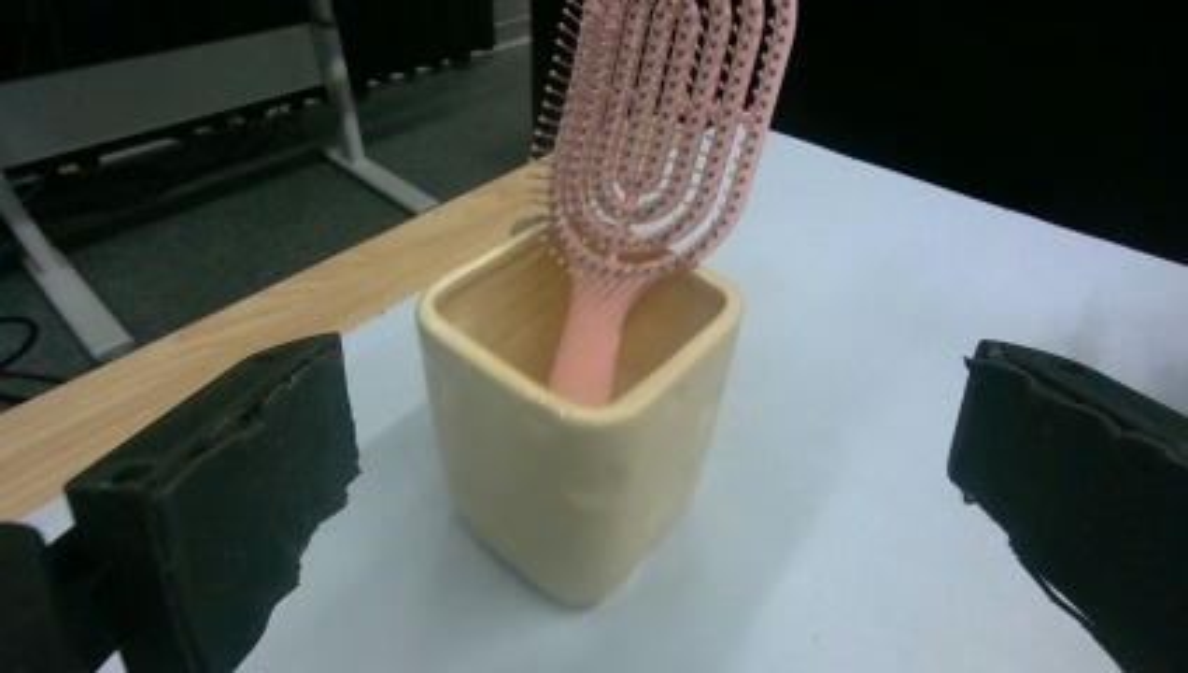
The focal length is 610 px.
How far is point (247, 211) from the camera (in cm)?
157.2
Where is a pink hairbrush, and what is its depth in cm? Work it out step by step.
Position in the image: (659, 155)
Edge pixels: (554, 173), (740, 213)
Apparent size = sqrt((740 - 554)^2 + (213 - 173)^2) = 190 px
True size ≈ 6.2 cm
Depth = focal length * true size / apparent size = 610 * 6.2 / 190 = 19.9 cm
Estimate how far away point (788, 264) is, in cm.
40.4
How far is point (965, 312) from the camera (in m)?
0.375
